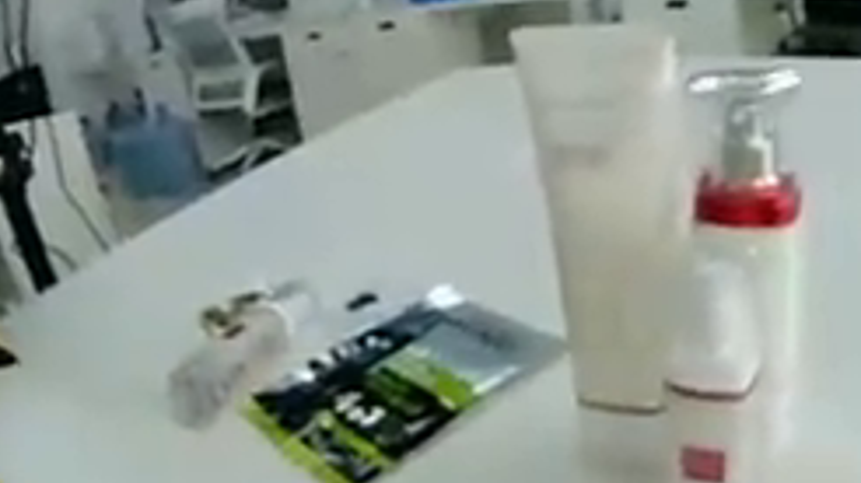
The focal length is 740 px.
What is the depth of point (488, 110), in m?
0.97
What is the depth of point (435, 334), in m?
0.44
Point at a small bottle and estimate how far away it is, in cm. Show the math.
Position in the image: (712, 390)
Edges: (666, 413), (760, 409)
Span in pixels = sqrt((760 - 666)**2 + (413 - 409)**2) = 94 px
Real span ~ 3.0 cm
Distance from the camera = focal length * real span / span in pixels = 740 * 3.0 / 94 = 23.6 cm
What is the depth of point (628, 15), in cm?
236.4
